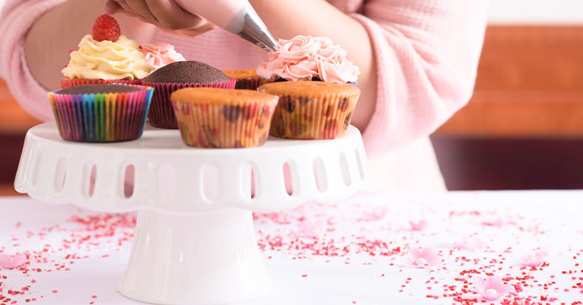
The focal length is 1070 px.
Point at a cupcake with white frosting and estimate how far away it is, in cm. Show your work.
Location: (105, 58)
Endpoints: (62, 70), (141, 52)
Span in pixels = √((141 − 62)² + (70 − 52)²) = 81 px
Physical span ≈ 6.2 cm
Depth = focal length × physical span / span in pixels = 1070 × 6.2 / 81 = 81.9 cm
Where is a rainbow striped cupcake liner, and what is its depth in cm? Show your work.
Location: (101, 114)
Endpoints: (54, 118), (147, 112)
Span in pixels = √((147 − 54)² + (118 − 112)²) = 93 px
Physical span ≈ 6.0 cm
Depth = focal length × physical span / span in pixels = 1070 × 6.0 / 93 = 69.0 cm
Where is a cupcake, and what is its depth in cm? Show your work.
Location: (223, 116)
Endpoints: (174, 111), (270, 119)
Span in pixels = √((270 − 174)² + (119 − 111)²) = 96 px
Physical span ≈ 6.0 cm
Depth = focal length × physical span / span in pixels = 1070 × 6.0 / 96 = 66.9 cm
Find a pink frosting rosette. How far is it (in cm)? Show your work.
Location: (309, 61)
Endpoints: (261, 63), (357, 66)
Span in pixels = √((357 − 261)² + (66 − 63)²) = 96 px
Physical span ≈ 7.2 cm
Depth = focal length × physical span / span in pixels = 1070 × 7.2 / 96 = 80.2 cm
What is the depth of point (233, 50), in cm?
106.4
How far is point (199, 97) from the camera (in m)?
0.671
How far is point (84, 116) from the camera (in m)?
0.679
